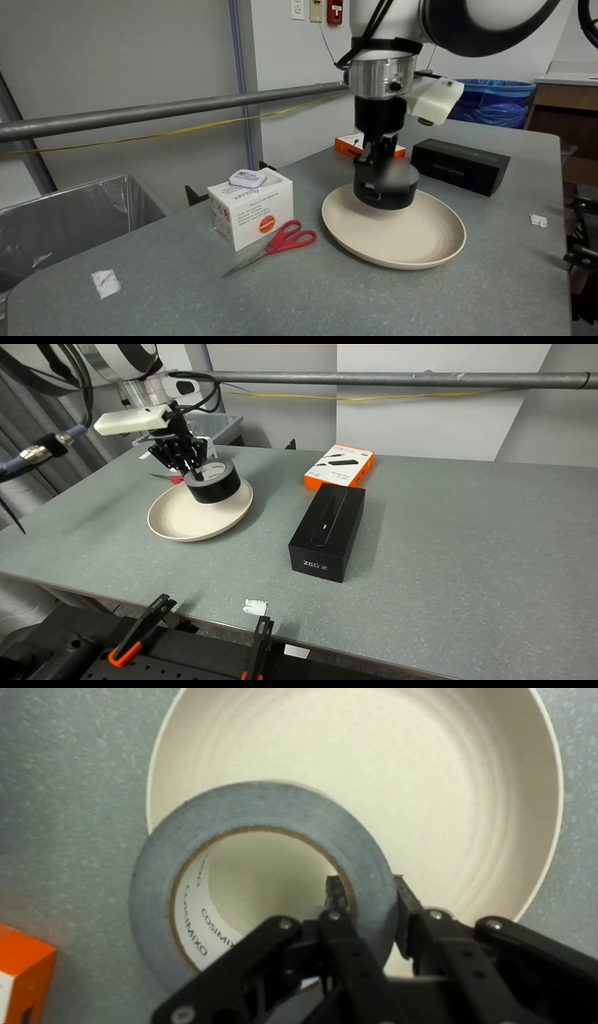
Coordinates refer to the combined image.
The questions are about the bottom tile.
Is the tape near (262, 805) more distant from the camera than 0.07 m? Yes
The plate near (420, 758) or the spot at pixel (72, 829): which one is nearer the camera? The plate near (420, 758).
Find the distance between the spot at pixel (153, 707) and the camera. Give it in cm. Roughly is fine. Roughly 24 cm from the viewpoint.
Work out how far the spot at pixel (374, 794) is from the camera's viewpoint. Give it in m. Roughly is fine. The camera is 0.24 m from the spot at pixel (374, 794).
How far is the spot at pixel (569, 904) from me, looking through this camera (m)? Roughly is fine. 0.25 m.
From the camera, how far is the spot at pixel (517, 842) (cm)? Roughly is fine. I'd say 22 cm.
